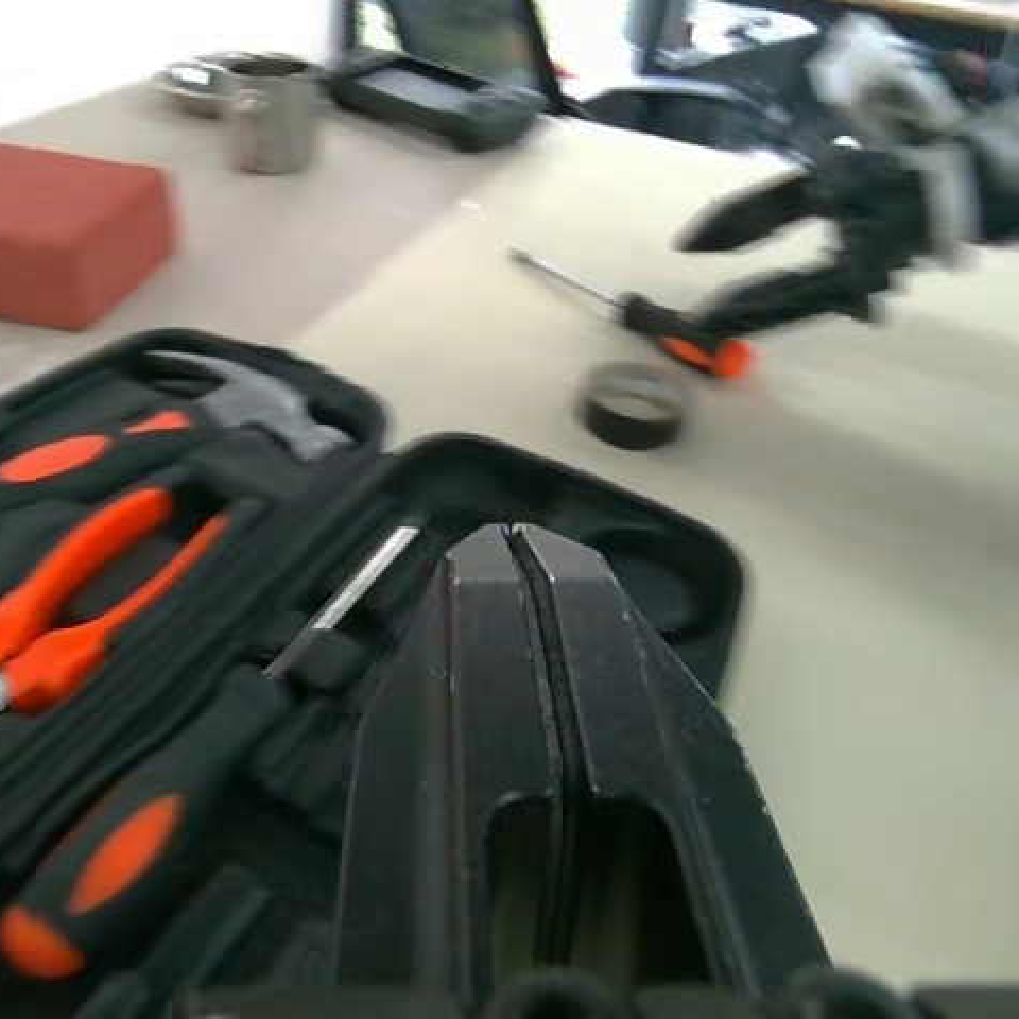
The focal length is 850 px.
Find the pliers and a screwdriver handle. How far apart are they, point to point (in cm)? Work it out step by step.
Pliers: at (15, 663), depth ≈ 23.6 cm
Screwdriver handle: at (111, 882), depth ≈ 19.5 cm
Difference in the image plane ≈ 6.2 cm
Depth difference = 23.6 - 19.5 = 4.1 cm
Distance = √(difference in the image plane² + depth difference²) = √(6.2² + 4.1²) = 7.4 cm
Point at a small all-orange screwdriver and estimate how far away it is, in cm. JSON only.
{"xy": [724, 359], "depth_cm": 43.0}
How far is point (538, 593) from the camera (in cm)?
7.5
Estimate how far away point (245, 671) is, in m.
0.242
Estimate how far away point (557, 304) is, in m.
0.487
